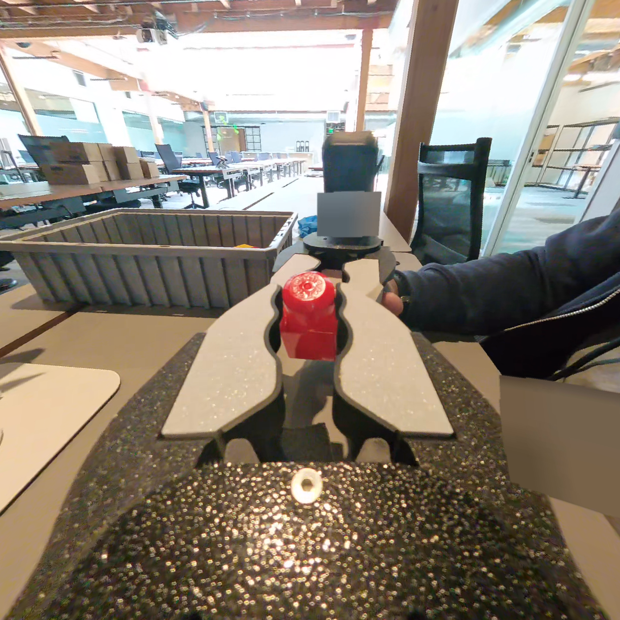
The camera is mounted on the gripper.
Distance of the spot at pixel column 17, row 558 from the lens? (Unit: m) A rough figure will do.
About 0.16 m
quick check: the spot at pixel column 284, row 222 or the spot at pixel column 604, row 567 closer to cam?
The spot at pixel column 604, row 567
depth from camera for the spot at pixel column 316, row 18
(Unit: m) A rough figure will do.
About 4.38 m
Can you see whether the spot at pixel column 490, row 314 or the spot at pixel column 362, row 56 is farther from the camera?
The spot at pixel column 362, row 56
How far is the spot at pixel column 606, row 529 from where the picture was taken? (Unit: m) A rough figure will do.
About 0.17 m
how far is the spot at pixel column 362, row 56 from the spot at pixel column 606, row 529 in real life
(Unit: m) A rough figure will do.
About 6.54 m
